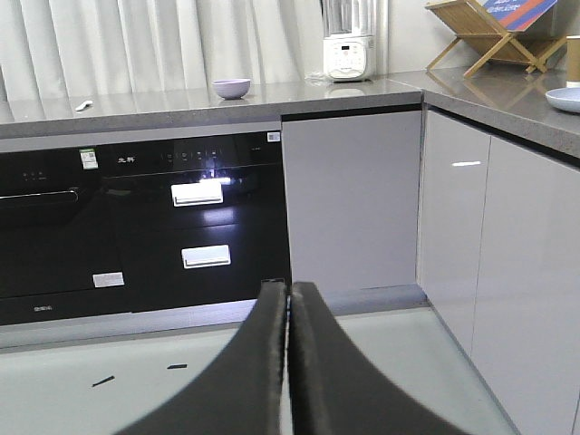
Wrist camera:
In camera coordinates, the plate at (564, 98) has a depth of 3.3 ft.
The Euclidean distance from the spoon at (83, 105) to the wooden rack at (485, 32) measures 4.7 ft.
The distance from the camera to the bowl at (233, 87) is 4.9 ft.
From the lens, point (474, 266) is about 3.9 ft away.
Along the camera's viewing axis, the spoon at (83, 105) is 5.2 ft out.
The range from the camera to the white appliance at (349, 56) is 5.7 ft.
